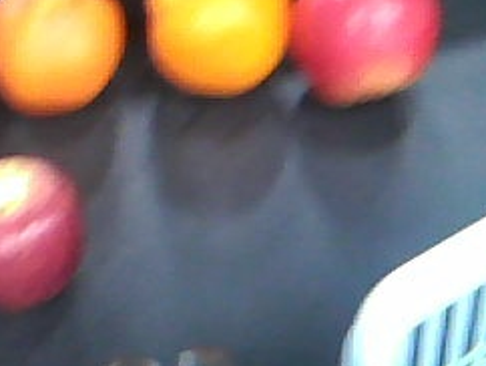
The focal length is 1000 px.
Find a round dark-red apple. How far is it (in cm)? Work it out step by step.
Pixel: (366, 17)
Opposite edges: (292, 29), (440, 29)
Span in the image = 440 − 292 = 148 px
True span ≈ 9.5 cm
Distance = focal length × true span / span in the image = 1000 × 9.5 / 148 = 64.2 cm
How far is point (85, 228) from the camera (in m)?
0.619
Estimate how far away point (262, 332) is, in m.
0.555
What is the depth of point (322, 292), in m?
0.573
